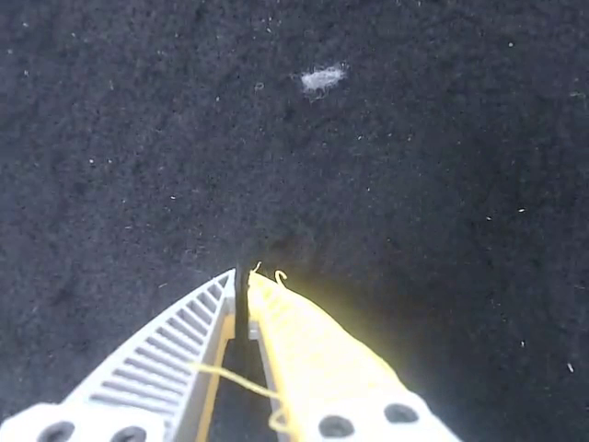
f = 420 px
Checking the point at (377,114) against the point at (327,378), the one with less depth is the point at (327,378).
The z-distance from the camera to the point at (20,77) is 138 millimetres.
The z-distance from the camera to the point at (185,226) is 130 millimetres.
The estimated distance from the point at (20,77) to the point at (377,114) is 119 millimetres.
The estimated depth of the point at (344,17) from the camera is 145 millimetres.
